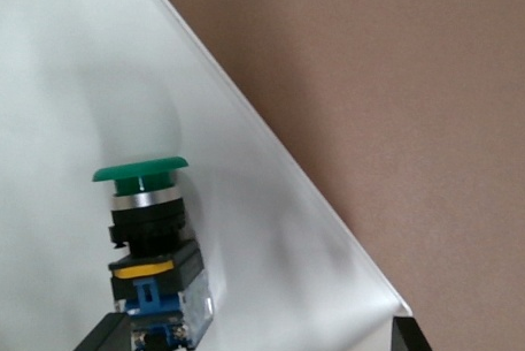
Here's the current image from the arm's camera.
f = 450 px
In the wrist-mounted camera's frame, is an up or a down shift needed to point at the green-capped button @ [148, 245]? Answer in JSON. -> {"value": "up"}
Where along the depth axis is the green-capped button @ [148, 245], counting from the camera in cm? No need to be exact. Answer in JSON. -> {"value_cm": 18}
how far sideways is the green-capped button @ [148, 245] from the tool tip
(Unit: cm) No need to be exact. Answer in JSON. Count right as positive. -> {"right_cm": -5}
